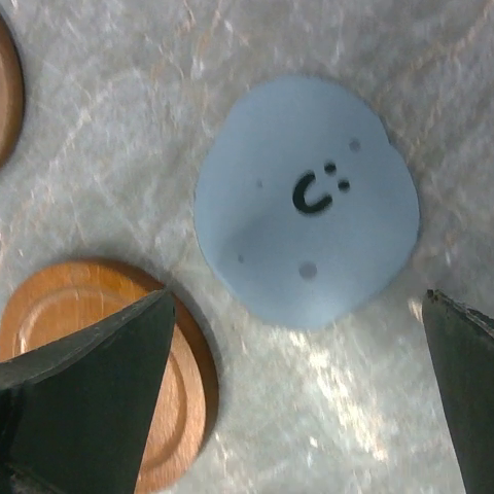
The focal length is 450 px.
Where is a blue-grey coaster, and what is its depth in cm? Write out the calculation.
Pixel: (308, 200)
Edge pixels: (240, 99), (360, 304)
Size in pixels = √((360 − 240)² + (304 − 99)²) = 238 px
Real size ≈ 8.5 cm
Depth = focal length × real size / size in pixels = 450 × 8.5 / 238 = 16.1 cm
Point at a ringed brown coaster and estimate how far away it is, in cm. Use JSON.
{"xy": [80, 290], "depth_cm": 18.4}
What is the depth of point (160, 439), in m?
0.19
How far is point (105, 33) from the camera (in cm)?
17.0
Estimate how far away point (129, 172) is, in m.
0.18
